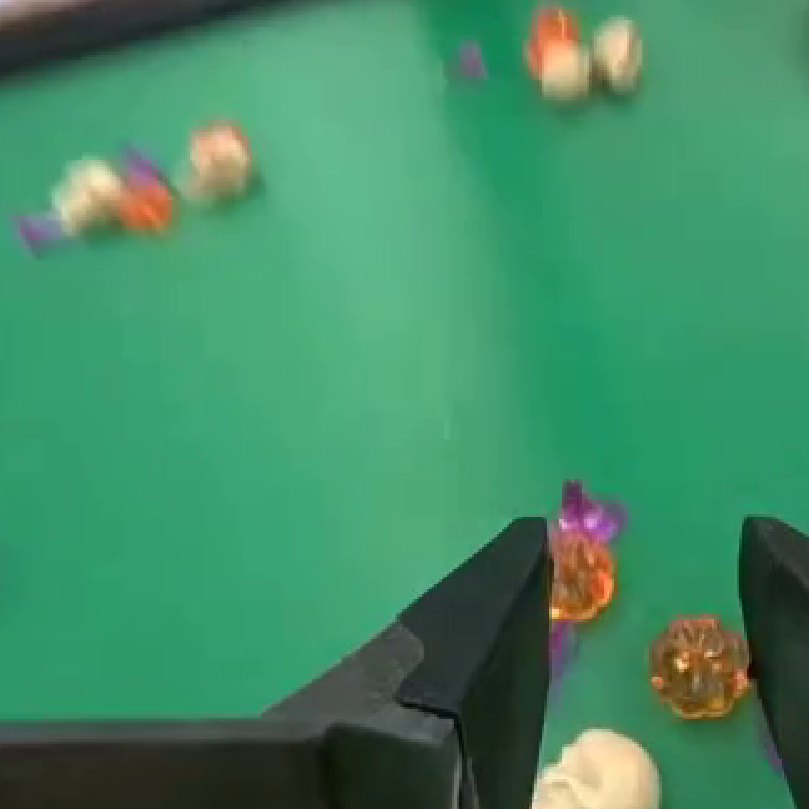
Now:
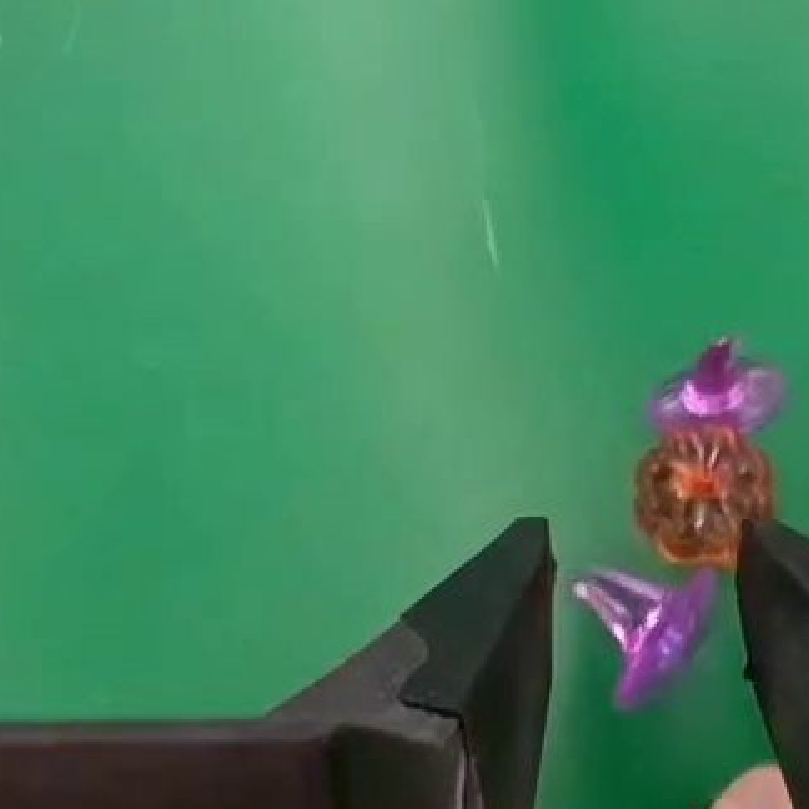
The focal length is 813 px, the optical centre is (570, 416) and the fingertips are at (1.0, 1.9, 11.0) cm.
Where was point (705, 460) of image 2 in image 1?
[569, 555]
